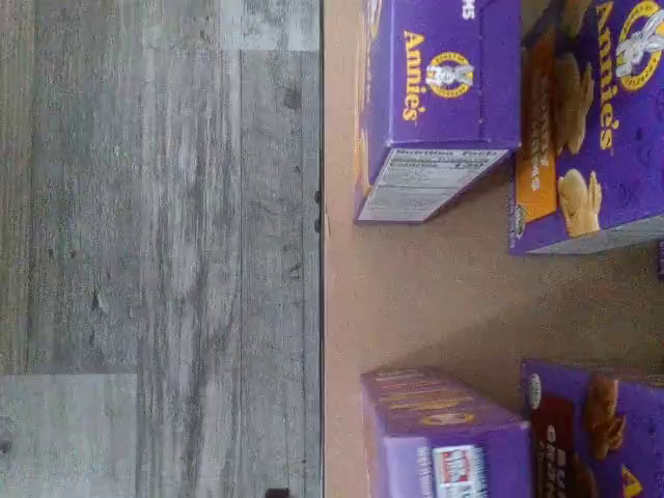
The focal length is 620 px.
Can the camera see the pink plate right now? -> no
